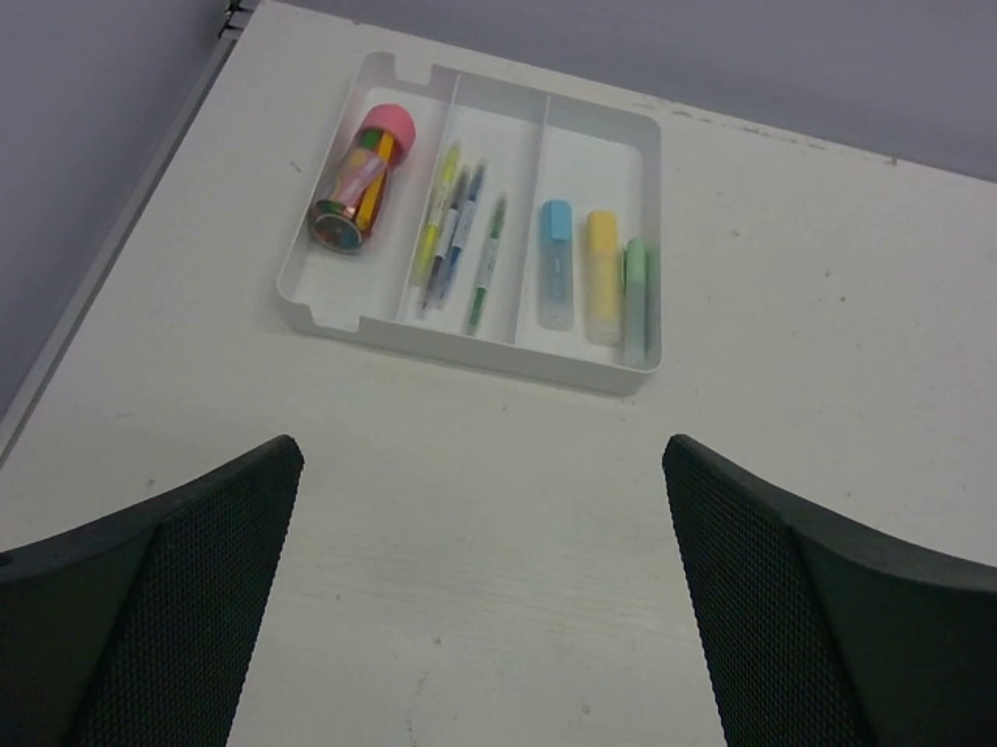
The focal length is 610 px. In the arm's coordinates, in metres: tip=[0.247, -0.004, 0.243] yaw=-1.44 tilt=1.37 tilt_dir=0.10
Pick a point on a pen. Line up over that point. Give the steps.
Pen: pixel (489, 249)
Going straight down, the gripper lands at: (422, 622)
Error right in the image ≈ 0.033 m
Error up in the image ≈ 0.272 m
Image right, in the arm's axes = (cos(yaw), sin(yaw)) = (cos(-1.44), sin(-1.44)) = (0.130, -0.991)
Image up, in the arm's axes = (-sin(yaw), cos(yaw)) = (0.991, 0.130)
Move = error right × image right + error up × image up = 0.033 × (0.130, -0.991) + 0.272 × (0.991, 0.130) = (0.274, 0.003) m
Target = tip + move = (0.247, -0.004) + (0.274, 0.003) = (0.521, -0.001) m
Distance to move = √(0.274² + 0.003²) = 0.274 m
Lined up already (within 0.02 m)? 0.274 ≥ 0.02, so no
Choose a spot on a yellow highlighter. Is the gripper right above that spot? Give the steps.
Yellow highlighter: pixel (603, 245)
Going straight down, the gripper lands at: (422, 622)
Error right in the image ≈ 0.121 m
Error up in the image ≈ 0.279 m
Image right, in the arm's axes = (cos(yaw), sin(yaw)) = (cos(-1.44), sin(-1.44)) = (0.130, -0.991)
Image up, in the arm's axes = (-sin(yaw), cos(yaw)) = (0.991, 0.130)
Move = error right × image right + error up × image up = 0.121 × (0.130, -0.991) + 0.279 × (0.991, 0.130) = (0.292, -0.084) m
Target = tip + move = (0.247, -0.004) + (0.292, -0.084) = (0.539, -0.088) m
Distance to move = √(0.292² + (-0.084)²) = 0.304 m
Lined up (within 0.02 m)? 0.304 ≥ 0.02, so no
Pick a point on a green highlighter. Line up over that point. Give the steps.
Green highlighter: pixel (634, 256)
Going straight down, the gripper lands at: (422, 622)
Error right in the image ≈ 0.144 m
Error up in the image ≈ 0.267 m
Image right, in the arm's axes = (cos(yaw), sin(yaw)) = (cos(-1.44), sin(-1.44)) = (0.130, -0.991)
Image up, in the arm's axes = (-sin(yaw), cos(yaw)) = (0.991, 0.130)
Move = error right × image right + error up × image up = 0.144 × (0.130, -0.991) + 0.267 × (0.991, 0.130) = (0.283, -0.108) m
Target = tip + move = (0.247, -0.004) + (0.283, -0.108) = (0.530, -0.112) m
Distance to move = √(0.283² + (-0.108)²) = 0.303 m
Lined up already (within 0.02 m)? 0.303 ≥ 0.02, so no
